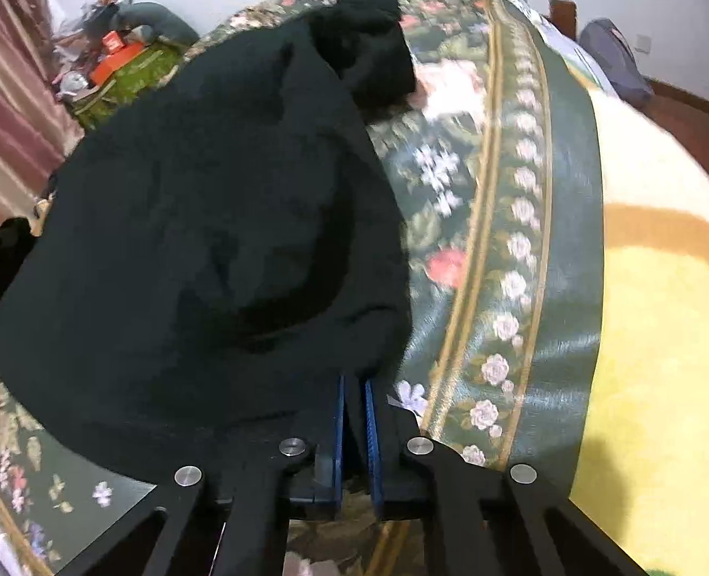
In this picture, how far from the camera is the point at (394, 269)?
approximately 5.2 in
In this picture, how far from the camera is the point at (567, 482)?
approximately 3.3 in
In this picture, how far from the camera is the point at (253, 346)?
approximately 5.1 in
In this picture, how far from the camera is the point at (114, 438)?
approximately 4.7 in
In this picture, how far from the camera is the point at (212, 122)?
approximately 6.5 in
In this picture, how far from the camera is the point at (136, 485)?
approximately 4.6 in
